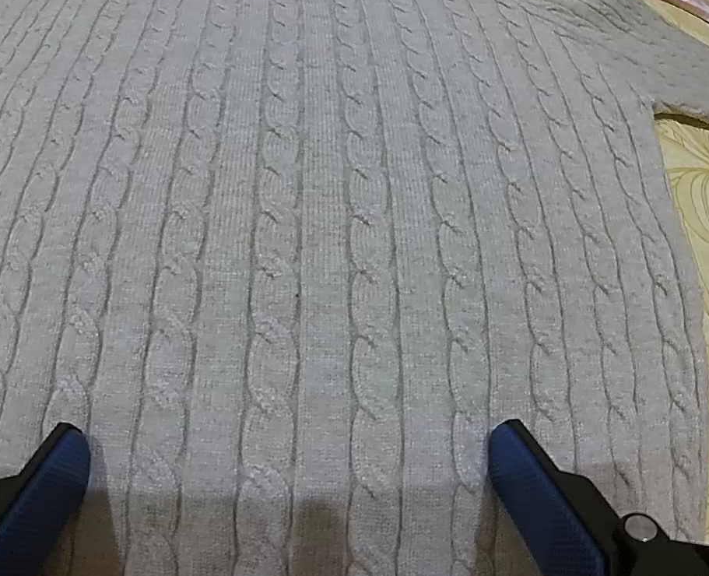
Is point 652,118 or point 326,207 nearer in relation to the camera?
point 326,207

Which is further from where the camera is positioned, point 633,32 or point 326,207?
point 633,32

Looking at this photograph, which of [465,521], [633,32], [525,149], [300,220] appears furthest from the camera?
[633,32]

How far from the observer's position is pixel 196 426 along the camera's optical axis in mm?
107

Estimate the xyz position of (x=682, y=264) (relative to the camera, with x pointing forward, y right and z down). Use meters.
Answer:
(0.148, 0.124, -0.010)

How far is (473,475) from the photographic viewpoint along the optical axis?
110mm

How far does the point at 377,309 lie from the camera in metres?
0.128

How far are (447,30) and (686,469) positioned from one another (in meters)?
0.198

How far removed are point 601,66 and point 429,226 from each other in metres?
0.156

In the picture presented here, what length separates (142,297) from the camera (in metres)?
0.120

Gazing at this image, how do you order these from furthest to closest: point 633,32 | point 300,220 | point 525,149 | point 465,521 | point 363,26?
point 633,32, point 363,26, point 525,149, point 300,220, point 465,521

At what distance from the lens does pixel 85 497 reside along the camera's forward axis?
94mm

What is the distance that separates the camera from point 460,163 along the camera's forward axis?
0.511 feet

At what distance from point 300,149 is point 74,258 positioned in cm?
7.9

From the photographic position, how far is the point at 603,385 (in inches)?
4.91

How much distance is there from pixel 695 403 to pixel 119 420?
0.172 meters

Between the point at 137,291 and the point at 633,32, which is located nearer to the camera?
the point at 137,291

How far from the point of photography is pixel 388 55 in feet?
0.585

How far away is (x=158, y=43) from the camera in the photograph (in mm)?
172

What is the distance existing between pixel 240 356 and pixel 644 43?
296 mm

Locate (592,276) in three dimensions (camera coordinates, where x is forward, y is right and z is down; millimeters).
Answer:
(142, 78, -4)

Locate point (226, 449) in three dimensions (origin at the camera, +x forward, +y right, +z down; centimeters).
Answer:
(10.6, -3.0, 3.8)

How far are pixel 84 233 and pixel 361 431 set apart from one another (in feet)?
0.322
